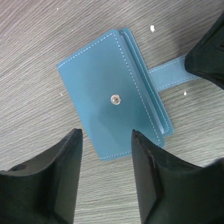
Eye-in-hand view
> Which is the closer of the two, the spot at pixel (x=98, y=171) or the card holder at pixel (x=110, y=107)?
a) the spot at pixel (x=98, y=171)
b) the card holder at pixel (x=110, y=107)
b
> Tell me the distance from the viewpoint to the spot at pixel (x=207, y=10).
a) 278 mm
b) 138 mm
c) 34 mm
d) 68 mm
b
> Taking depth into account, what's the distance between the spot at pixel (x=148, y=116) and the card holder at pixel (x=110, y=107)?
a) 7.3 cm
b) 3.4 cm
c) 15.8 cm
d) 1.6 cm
b
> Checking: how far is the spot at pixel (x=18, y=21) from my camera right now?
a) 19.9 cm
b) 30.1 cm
a
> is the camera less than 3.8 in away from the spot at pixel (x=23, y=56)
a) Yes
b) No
b
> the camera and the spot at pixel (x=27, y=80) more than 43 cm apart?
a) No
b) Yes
a
